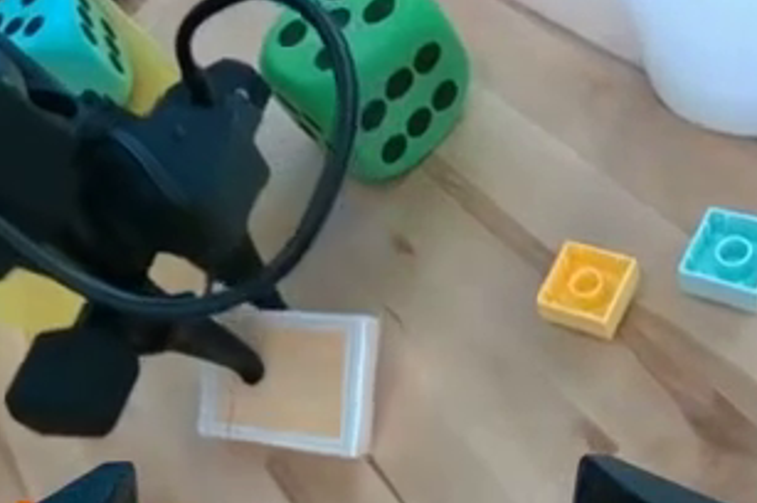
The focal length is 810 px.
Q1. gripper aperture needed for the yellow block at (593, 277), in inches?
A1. 1.4 inches

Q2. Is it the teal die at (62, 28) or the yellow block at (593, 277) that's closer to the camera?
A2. the yellow block

